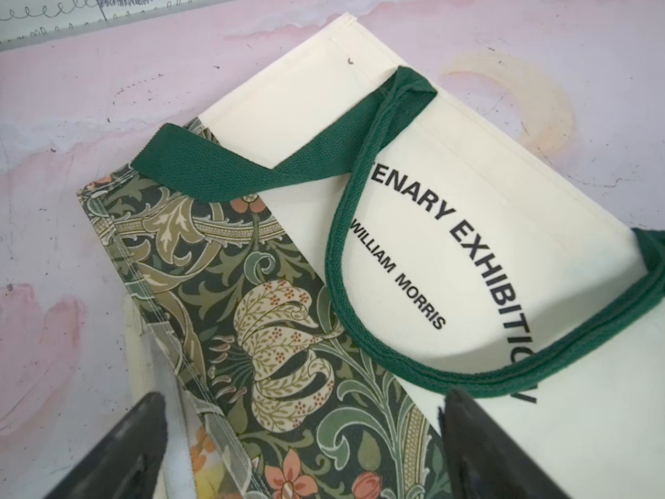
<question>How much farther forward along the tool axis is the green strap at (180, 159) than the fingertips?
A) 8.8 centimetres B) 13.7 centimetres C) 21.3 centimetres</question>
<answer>C</answer>
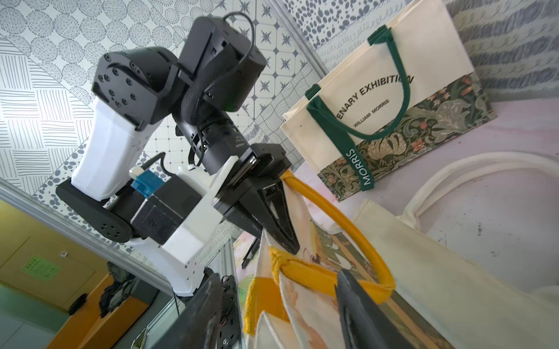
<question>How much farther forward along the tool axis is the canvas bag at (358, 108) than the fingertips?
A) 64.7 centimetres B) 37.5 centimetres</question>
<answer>B</answer>
